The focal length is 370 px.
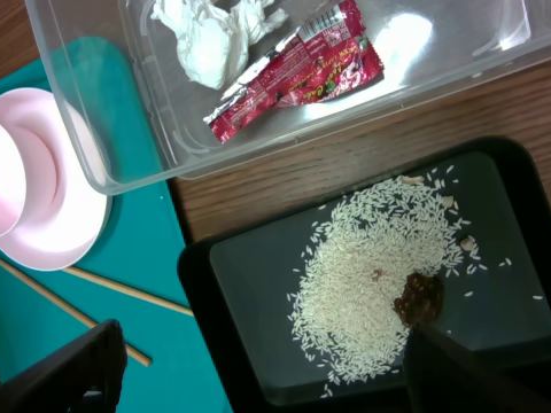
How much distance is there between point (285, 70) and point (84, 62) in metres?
0.203

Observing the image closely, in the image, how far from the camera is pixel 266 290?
0.337 metres

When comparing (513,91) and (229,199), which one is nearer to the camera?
(513,91)

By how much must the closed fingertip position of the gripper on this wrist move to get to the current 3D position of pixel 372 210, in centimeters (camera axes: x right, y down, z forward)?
(8.1, -3.1, 20.6)

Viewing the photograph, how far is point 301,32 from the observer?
273 mm

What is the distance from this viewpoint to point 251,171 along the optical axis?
0.327 m

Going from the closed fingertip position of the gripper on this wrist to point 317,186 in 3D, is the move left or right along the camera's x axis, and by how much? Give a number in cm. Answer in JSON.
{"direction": "right", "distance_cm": 3.8}

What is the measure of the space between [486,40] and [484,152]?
0.077 metres

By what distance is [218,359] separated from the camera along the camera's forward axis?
32.7 centimetres

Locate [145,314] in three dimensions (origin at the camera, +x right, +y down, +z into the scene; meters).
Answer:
(-0.135, 0.112, 0.380)

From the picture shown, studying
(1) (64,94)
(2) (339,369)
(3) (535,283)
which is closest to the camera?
(1) (64,94)

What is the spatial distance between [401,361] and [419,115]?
7.91 inches

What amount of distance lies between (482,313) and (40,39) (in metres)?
0.376

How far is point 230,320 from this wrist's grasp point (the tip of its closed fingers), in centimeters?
26.8

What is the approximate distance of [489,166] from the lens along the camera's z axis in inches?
10.76

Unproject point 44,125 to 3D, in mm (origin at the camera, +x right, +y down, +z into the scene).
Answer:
(-237, -83, 371)

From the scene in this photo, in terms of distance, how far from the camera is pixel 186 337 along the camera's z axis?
370mm

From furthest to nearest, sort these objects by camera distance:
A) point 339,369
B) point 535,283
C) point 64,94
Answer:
point 339,369
point 535,283
point 64,94

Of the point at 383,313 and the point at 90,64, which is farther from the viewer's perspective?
the point at 90,64

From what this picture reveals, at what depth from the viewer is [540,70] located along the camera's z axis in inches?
10.16

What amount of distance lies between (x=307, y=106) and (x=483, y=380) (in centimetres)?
25.8

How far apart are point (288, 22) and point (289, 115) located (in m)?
0.072

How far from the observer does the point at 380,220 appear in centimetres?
30.0

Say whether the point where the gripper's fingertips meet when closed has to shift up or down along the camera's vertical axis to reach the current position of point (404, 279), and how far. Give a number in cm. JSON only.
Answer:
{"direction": "down", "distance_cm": 2.3}

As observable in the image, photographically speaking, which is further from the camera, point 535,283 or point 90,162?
point 535,283

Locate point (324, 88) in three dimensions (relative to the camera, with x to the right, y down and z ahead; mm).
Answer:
(37, -89, 282)

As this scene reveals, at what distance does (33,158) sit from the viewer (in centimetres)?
34.5
